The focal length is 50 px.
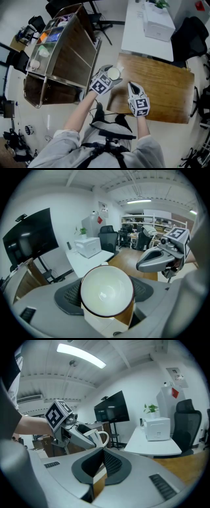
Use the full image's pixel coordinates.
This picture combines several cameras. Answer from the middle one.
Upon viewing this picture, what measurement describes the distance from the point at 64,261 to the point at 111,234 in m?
1.477

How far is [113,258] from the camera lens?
2.390 feet

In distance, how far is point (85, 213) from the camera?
49.69 inches

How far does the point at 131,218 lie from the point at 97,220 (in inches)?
121.58

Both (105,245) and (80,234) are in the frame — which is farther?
(105,245)

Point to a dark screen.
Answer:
(29, 240)

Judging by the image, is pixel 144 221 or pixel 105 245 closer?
pixel 105 245

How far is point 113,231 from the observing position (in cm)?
104.9

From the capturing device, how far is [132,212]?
305.6cm

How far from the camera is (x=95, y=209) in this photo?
4.691 ft

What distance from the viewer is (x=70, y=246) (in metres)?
1.240

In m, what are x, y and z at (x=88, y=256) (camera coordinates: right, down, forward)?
(-0.249, 0.041, 0.698)

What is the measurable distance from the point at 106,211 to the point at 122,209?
7.252 ft

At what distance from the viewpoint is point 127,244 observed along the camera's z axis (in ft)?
8.800

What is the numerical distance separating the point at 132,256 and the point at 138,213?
455.7 cm

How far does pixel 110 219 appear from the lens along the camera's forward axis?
2.007m

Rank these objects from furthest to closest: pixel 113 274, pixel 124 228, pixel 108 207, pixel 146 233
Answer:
1. pixel 124 228
2. pixel 108 207
3. pixel 146 233
4. pixel 113 274

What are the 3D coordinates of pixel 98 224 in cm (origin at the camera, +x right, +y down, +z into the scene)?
(-17.4, -72.8, 113.1)
